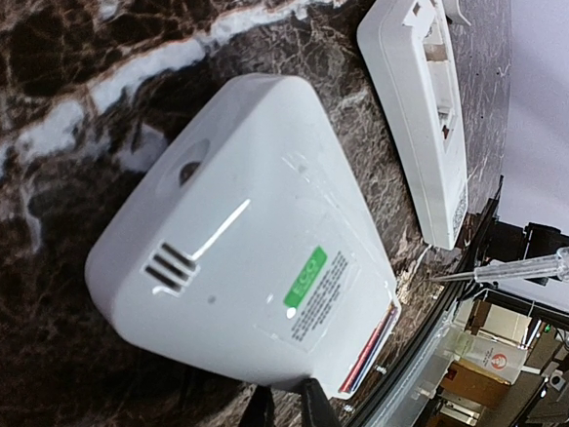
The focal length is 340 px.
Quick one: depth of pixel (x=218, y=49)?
61 mm
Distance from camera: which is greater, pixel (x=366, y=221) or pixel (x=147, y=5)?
Pixel (x=366, y=221)
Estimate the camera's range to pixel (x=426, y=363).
384 mm
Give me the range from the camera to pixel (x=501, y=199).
633 mm
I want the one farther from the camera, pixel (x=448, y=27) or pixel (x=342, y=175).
Pixel (x=448, y=27)
